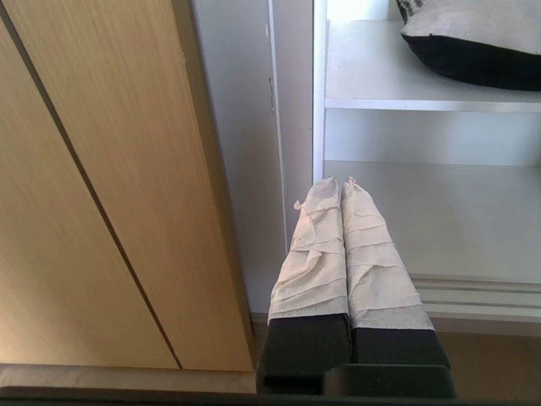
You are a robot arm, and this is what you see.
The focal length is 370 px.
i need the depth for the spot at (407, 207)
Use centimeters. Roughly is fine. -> Looks like 102 cm.
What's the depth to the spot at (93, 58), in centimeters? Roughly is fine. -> That's 39 cm.
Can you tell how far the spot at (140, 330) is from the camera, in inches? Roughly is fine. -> The spot at (140, 330) sits about 29 in away.
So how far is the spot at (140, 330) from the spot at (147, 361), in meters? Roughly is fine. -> Looks like 0.12 m.
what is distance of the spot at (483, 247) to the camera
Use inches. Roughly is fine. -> It's about 35 in away.
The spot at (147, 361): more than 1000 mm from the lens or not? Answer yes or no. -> no
